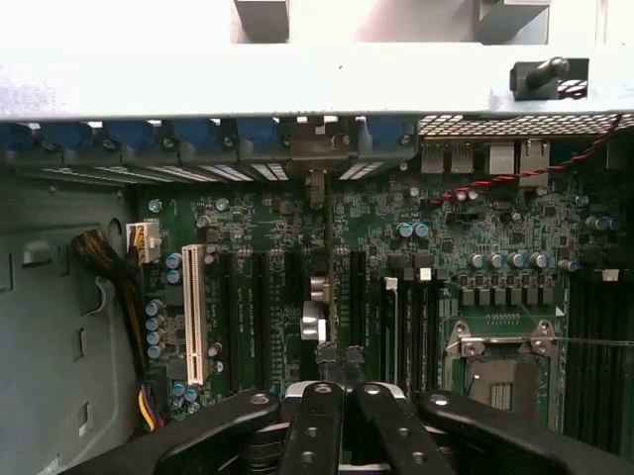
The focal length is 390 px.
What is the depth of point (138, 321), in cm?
23.8
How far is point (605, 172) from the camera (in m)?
0.248
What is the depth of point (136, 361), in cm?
24.5
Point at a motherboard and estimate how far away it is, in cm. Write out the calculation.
Location: (448, 287)
Opposite edges: (144, 276), (570, 289)
Size in the image = √((570 - 144)² + (289 - 276)²) = 426 px
True size ≈ 27.6 cm
Depth = focal length · true size / size in the image = 390 · 27.6 / 426 = 25.3 cm
